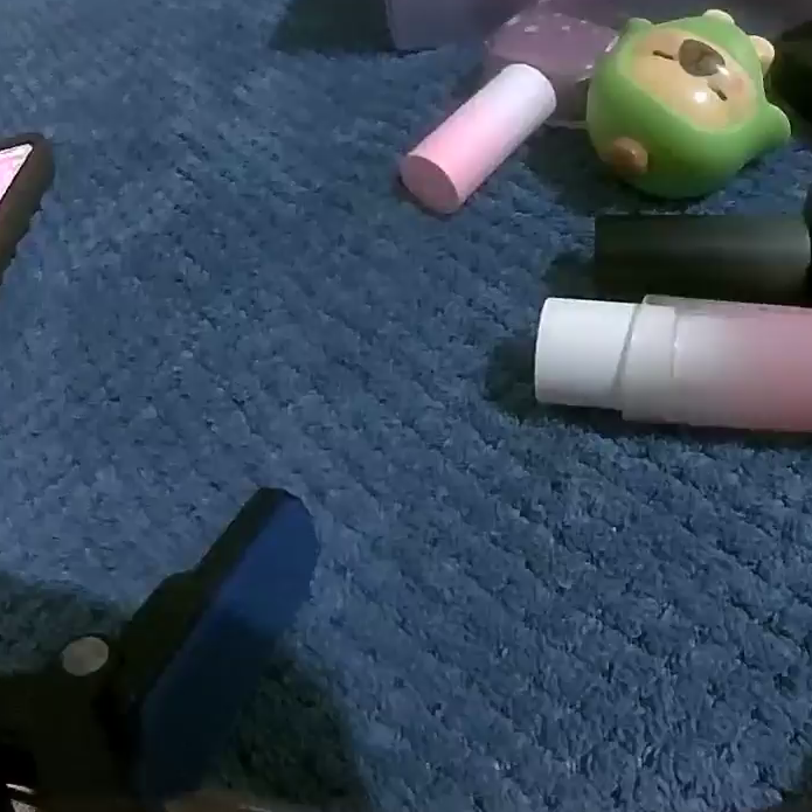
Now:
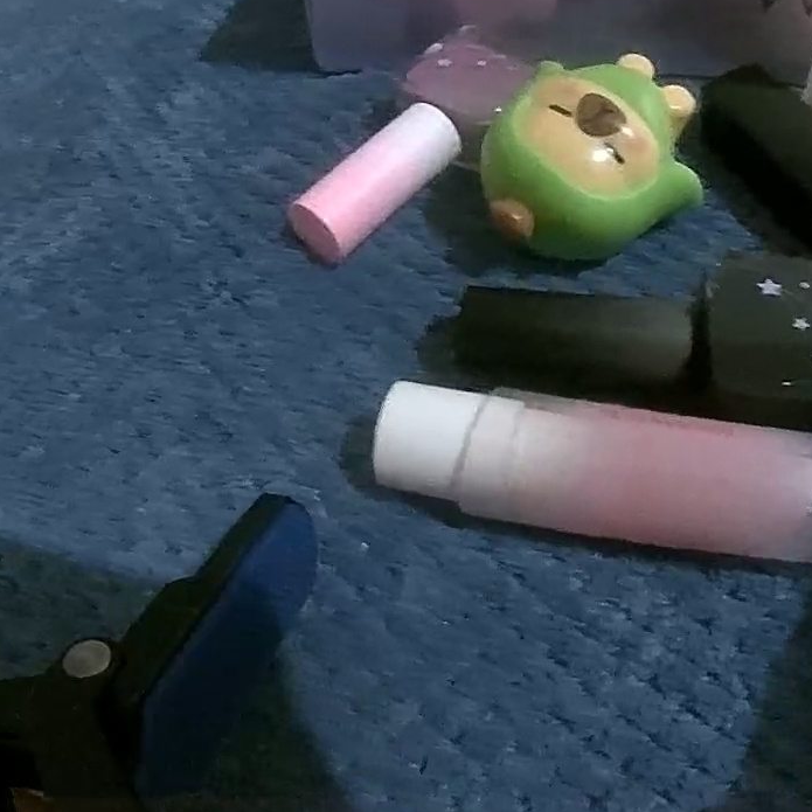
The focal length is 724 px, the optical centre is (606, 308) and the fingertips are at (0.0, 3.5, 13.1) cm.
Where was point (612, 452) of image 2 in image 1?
[762, 347]
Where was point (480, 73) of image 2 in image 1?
[566, 36]
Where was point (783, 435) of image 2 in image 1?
out of view
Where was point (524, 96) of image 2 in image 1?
[619, 49]
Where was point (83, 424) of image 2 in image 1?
[202, 382]
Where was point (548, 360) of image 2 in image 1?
[686, 273]
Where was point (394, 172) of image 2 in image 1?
[497, 127]
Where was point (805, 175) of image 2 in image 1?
out of view
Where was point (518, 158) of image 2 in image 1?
[630, 99]
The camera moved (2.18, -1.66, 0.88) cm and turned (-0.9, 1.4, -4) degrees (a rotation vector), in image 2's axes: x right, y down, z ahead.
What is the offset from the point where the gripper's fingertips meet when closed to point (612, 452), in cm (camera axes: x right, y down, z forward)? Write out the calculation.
Match in image 1: (762, 347)
Lens distortion: small
With the camera's turn undone = (762, 347) rotated by (0.9, -1.4, 4) degrees = (741, 346)
Parallax in x = 741 - 612 = 129 px
Pixels from centre = 741 - 606 = 135 px
Depth = (focal length · move right - pixels from centre · move ahead) / parallax = (724 · 2.18 - 135 · 0.88) / 129 = (1578.32 - 118.8) / 129 = 1459.52 / 129 = 11.3 cm
Right of the camera = (x - centre x) · depth / focal length = (612 - 606) · 11.3 / 724 = 0.1 cm
Down from the camera = (y - centre y) · depth / focal length = (452 - 308) · 11.3 / 724 = 2.2 cm
Offset = (right, down, depth) - fingertips = (0.1, 2.2, 11.3) - (0.0, 3.5, 13.1) = (0.1, -1.3, -1.8) cm
Between the fingers? maybe
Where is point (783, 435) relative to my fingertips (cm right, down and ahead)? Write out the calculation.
Match in image 1: out of view, so can't triangulate
Depth ≈ 11.2 cm
Right of the camera = (x - centre x) · depth / focal length = (783 - 606) · 11.2 / 724 = 2.7 cm
Down from the camera = (y - centre y) · depth / focal length = (435 - 308) · 11.2 / 724 = 2.0 cm
Offset = (right, down, depth) - fingertips = (2.7, 2.0, 11.2) - (0.0, 3.5, 13.1) = (2.7, -1.5, -1.9) cm
Between the fingers? no
